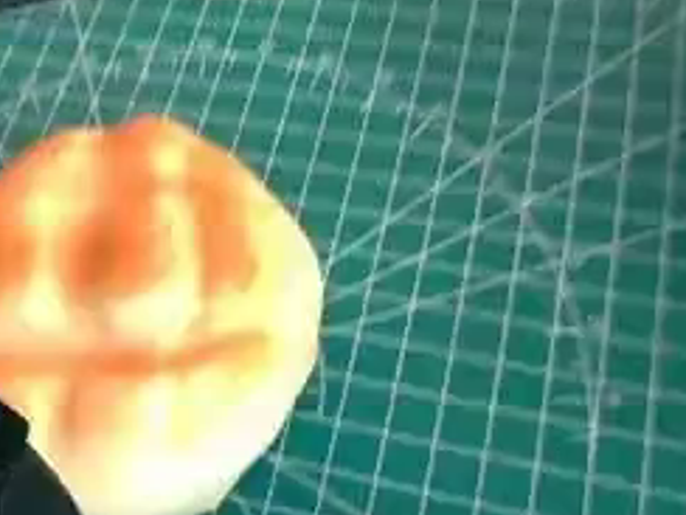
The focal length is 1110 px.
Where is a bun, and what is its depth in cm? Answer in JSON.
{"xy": [127, 316], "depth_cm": 19.4}
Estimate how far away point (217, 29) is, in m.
0.285
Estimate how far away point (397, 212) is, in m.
0.245
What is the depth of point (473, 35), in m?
0.268
